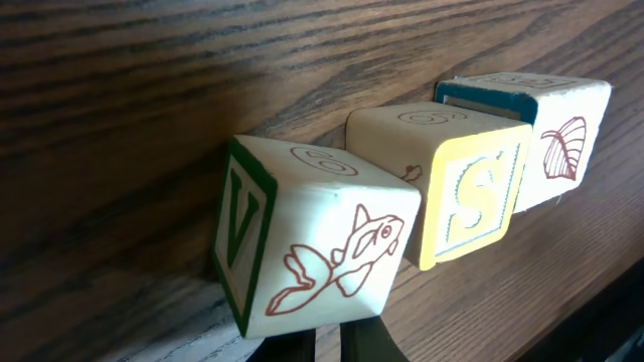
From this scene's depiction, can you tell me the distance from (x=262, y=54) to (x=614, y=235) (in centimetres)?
25.2

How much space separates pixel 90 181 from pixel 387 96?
0.07 m

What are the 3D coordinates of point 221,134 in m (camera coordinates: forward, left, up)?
(0.070, 0.022, 0.010)

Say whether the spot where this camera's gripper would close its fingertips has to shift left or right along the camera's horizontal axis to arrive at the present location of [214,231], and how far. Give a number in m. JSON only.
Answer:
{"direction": "left", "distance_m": 0.024}

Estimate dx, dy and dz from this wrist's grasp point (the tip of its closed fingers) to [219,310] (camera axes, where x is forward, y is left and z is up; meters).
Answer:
(-0.009, 0.026, 0.000)

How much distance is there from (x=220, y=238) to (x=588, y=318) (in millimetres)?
269

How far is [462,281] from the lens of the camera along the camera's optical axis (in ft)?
0.46

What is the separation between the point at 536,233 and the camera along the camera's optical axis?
0.511ft

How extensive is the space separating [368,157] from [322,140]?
13mm

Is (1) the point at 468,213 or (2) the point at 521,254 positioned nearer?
(1) the point at 468,213

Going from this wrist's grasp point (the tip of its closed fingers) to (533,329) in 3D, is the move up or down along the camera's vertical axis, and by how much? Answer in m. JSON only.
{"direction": "down", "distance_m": 0.058}

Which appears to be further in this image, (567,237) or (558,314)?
(558,314)

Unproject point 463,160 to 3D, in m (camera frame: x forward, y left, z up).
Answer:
(0.062, -0.027, 0.004)

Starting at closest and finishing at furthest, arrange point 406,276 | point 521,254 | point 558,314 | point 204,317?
point 204,317, point 406,276, point 521,254, point 558,314

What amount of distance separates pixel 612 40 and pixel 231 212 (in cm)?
15.6

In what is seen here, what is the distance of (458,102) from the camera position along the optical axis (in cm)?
8.6

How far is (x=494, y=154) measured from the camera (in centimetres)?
6.6

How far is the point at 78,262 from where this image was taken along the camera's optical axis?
0.215 ft

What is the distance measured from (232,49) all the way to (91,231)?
0.05 meters

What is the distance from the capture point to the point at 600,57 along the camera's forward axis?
127 millimetres

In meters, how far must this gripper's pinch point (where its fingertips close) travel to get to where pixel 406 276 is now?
0.04

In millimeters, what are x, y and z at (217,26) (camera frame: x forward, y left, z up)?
(62, 20, 30)

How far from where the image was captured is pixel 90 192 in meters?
0.06

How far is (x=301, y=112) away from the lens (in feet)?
0.25

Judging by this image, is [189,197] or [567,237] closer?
[189,197]

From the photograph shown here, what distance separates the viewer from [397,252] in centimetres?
6.3

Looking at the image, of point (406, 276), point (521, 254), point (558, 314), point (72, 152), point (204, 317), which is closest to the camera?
point (72, 152)
